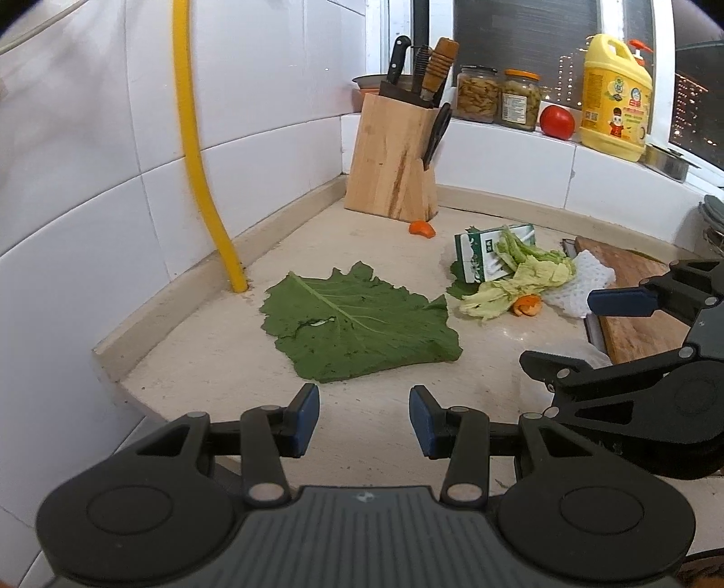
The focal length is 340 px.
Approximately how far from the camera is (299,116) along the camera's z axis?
1.541ft

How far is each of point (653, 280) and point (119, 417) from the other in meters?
0.474

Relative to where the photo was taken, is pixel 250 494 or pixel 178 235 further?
pixel 178 235

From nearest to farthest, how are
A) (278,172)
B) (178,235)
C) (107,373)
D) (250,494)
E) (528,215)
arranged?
(250,494) → (107,373) → (178,235) → (278,172) → (528,215)

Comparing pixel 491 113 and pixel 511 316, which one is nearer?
pixel 511 316

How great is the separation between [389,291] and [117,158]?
0.322 meters

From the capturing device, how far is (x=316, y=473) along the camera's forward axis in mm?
211

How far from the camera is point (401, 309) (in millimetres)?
348

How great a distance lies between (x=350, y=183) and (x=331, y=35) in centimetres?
30.3

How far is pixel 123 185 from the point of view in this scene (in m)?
0.241

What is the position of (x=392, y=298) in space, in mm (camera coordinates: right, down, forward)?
(30, -17, 367)

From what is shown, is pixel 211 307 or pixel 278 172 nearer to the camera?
pixel 211 307

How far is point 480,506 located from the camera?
0.054 metres

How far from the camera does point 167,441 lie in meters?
0.074

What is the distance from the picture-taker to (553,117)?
0.459 m

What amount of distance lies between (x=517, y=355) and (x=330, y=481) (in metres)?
0.205

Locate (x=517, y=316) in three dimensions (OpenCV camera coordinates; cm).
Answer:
(16.8, 0.2, 34.6)

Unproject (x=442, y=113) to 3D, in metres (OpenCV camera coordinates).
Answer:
(0.115, -0.296, 0.425)

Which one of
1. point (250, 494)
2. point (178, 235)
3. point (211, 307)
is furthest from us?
point (211, 307)

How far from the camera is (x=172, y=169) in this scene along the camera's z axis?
29.1cm

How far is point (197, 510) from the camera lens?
0.155ft

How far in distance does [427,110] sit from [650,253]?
499 mm

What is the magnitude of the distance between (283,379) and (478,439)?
8.68 inches
